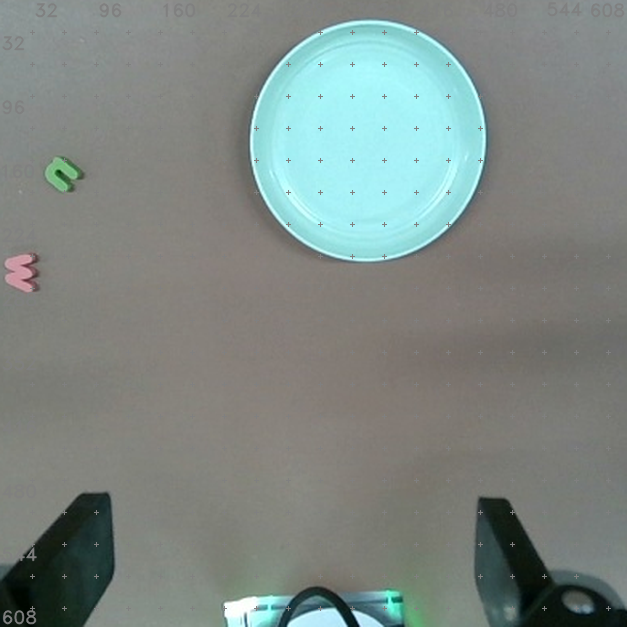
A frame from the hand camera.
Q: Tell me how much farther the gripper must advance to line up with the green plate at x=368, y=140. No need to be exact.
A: 0.39 m.
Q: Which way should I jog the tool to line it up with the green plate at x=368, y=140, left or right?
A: Right.
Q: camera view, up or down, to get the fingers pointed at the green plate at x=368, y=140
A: Up.
